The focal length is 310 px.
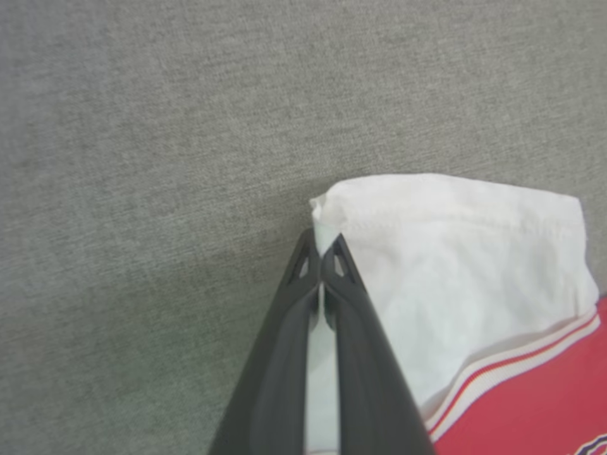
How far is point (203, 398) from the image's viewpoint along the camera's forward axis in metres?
0.112

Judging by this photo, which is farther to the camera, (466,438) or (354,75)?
(466,438)

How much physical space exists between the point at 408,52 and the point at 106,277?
0.136 metres

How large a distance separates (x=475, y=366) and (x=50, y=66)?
0.644 feet

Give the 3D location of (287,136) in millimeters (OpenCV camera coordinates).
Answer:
(-6, -32, 108)

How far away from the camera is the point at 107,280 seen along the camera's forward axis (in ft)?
0.331

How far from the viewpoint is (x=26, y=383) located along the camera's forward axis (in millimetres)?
99

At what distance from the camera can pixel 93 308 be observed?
10.1cm

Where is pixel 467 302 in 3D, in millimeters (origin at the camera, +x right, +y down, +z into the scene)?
(71, 32, 131)

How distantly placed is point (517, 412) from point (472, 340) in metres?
0.049

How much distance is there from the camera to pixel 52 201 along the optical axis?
0.096 m

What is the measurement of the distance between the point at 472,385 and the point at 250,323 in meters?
0.102

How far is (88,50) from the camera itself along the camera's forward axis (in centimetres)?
9.5

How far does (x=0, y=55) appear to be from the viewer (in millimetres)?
90

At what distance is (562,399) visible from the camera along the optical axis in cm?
14.8

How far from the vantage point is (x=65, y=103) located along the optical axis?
0.094 meters

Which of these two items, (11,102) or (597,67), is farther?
(597,67)

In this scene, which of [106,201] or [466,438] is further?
[466,438]

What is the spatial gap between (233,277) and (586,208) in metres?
0.165

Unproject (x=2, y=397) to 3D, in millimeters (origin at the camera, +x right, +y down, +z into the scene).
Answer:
(-99, 56, 98)

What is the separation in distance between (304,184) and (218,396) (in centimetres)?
8.3
